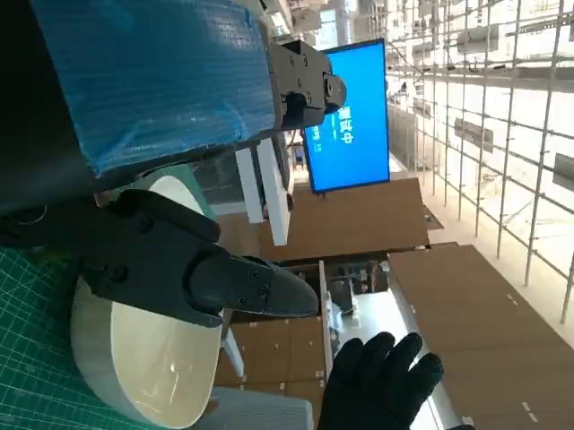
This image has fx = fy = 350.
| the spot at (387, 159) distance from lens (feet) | 4.8 |
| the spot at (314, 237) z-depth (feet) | 11.4 |
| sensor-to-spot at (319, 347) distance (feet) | 7.9 |
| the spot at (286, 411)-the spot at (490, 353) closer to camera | spot at (286, 411) |
